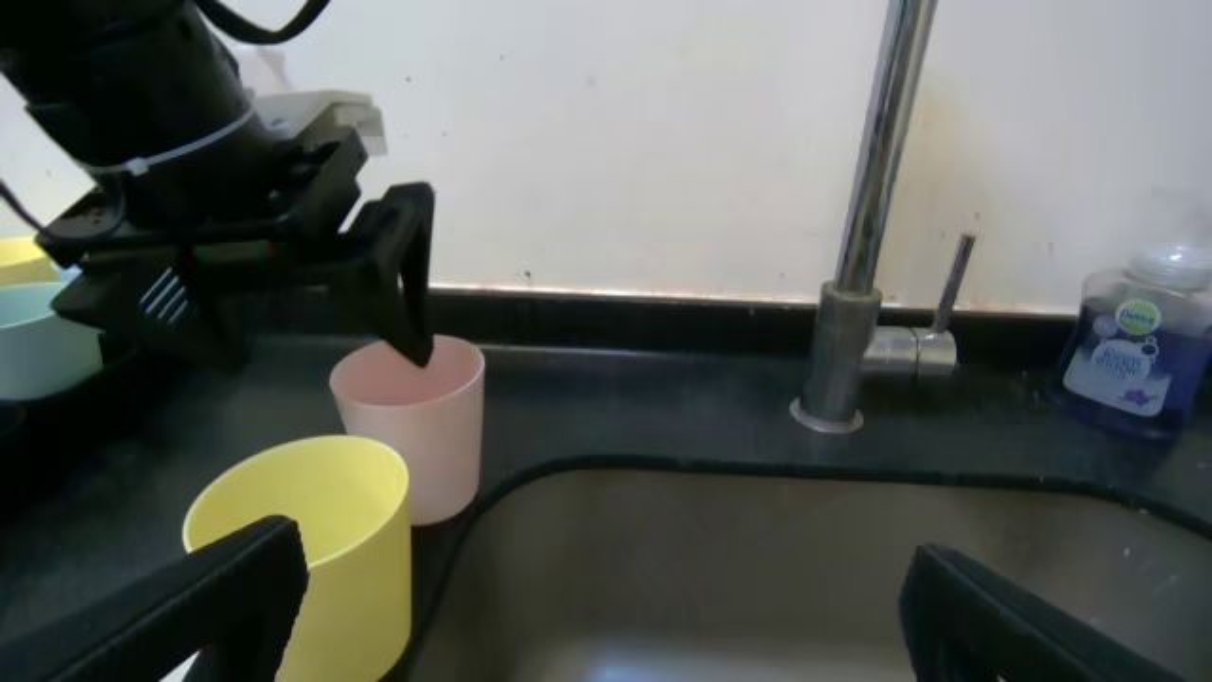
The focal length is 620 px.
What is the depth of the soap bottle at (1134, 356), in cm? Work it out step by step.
True size ≈ 12.7 cm
Edges: (1110, 429), (1172, 244)
Size in the image = √((1172 - 1110)² + (429 - 244)²) = 195 px
Depth = focal length · true size / size in the image = 620 · 12.7 / 195 = 40.4 cm
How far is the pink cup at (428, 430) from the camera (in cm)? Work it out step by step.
True size ≈ 6.7 cm
Edges: (347, 430), (481, 430)
Size in the image = 481 - 347 = 134 px
Depth = focal length · true size / size in the image = 620 · 6.7 / 134 = 31.0 cm
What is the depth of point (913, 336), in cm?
40.1
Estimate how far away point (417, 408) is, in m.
0.292
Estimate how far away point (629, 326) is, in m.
0.506
